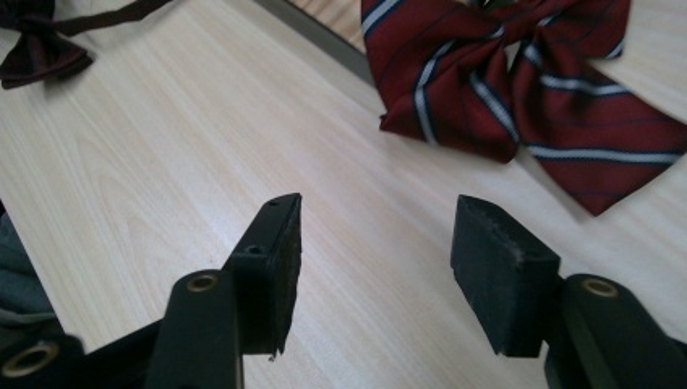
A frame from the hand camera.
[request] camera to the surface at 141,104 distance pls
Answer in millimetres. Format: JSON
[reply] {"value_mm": 242}
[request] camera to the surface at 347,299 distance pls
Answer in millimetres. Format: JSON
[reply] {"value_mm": 174}
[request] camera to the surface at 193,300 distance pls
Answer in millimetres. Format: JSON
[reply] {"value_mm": 62}
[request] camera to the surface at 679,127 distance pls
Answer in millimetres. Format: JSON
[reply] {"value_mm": 155}
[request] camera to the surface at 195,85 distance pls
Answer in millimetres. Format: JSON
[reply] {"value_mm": 235}
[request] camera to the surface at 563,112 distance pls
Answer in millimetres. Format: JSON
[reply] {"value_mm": 170}
